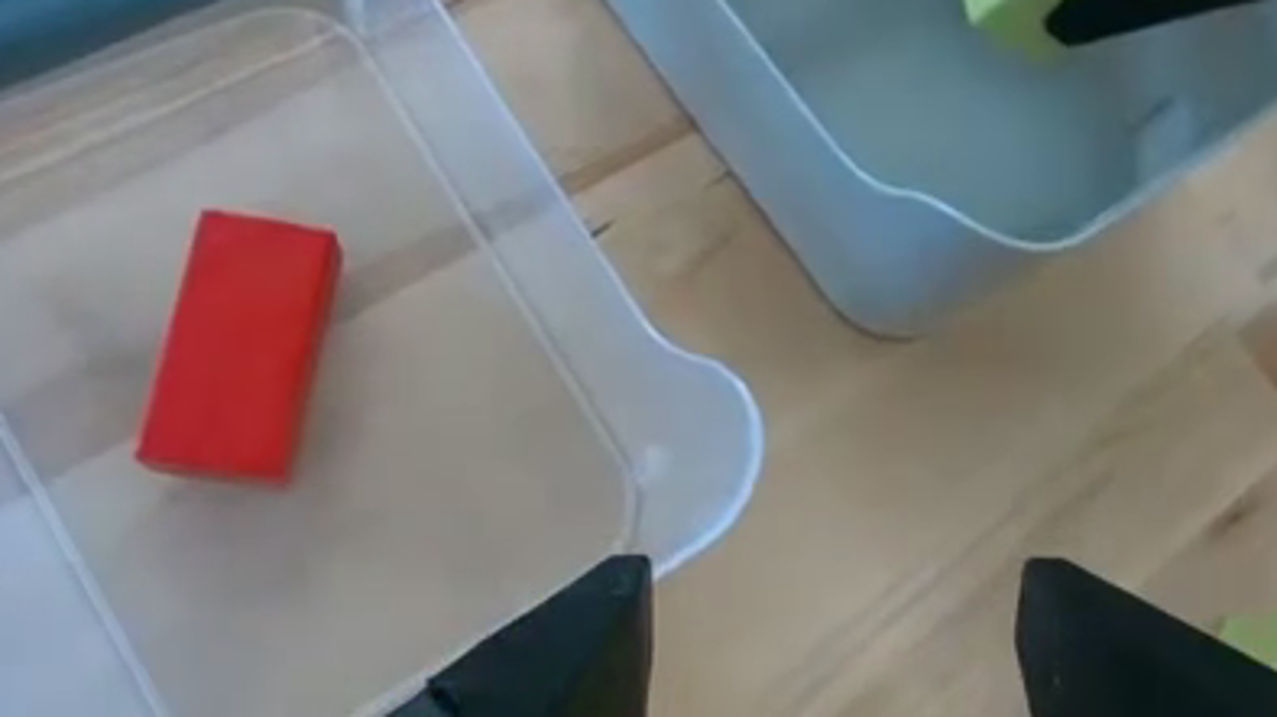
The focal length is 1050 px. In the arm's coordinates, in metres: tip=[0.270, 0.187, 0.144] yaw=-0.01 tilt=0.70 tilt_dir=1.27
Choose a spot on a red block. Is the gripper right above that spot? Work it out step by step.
Red block: at (222, 423)
Where the gripper would land: (652, 702)
Gap right in the picture ≈ -0.102 m
Gap up in the picture ≈ 0.058 m
Picture right, in the arm's axes = (cos(yaw), sin(yaw)) = (cos(-0.01), sin(-0.01)) = (1.000, -0.010)
Picture up, in the arm's axes = (-sin(yaw), cos(yaw)) = (0.010, 1.000)
Move = gap right × picture right + gap up × picture up = -0.102 × (1.000, -0.010) + 0.058 × (0.010, 1.000) = (-0.101, 0.059) m
Target = tip + move = (0.270, 0.187) + (-0.101, 0.059) = (0.169, 0.246) m
Length of the move = √((-0.101)² + 0.059²) = 0.117 m
Lined up (within 0.02 m)? 0.117 ≥ 0.02, so no
